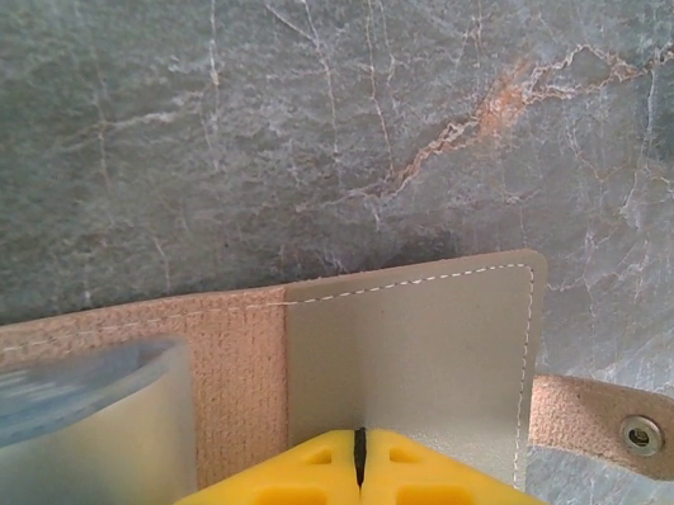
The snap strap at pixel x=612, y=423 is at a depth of 12.0 centimetres.
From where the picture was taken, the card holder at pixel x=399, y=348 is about 9.4 centimetres away.
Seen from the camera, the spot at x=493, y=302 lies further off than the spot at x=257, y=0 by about 2.6 centimetres.
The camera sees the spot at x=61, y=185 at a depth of 6.7 centimetres.
